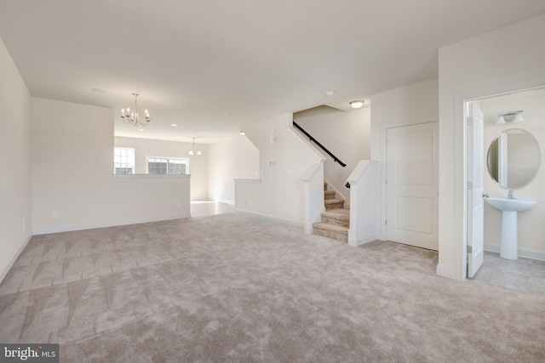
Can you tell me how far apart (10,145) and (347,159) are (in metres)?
6.04

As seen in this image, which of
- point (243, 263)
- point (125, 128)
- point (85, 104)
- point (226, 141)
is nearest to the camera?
point (243, 263)

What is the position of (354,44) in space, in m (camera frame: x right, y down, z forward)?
(0.93, -1.55, 2.74)

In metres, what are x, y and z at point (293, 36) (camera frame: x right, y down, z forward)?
(0.22, -1.55, 2.58)

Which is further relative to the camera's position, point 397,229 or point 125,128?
point 125,128

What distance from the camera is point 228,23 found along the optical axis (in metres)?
2.38

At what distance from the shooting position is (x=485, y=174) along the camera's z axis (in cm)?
378

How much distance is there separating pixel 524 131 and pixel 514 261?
1817 millimetres

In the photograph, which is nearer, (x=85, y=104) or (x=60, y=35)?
(x=60, y=35)

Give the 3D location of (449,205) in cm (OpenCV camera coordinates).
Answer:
(204, 28, 280)

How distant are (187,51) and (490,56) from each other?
10.9ft

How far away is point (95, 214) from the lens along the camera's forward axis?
537cm

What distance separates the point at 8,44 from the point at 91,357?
11.5 ft

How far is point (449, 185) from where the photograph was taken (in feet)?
9.16

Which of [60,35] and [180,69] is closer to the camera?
[60,35]

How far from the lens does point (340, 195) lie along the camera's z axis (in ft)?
19.8

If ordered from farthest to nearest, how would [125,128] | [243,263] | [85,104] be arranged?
[125,128] → [85,104] → [243,263]

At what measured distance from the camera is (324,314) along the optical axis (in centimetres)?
201

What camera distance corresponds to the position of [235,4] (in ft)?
6.91

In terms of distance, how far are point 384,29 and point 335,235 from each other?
3.18 meters

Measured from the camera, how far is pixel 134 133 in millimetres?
8484

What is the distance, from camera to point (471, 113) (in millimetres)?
2762

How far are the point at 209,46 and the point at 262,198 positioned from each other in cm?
432
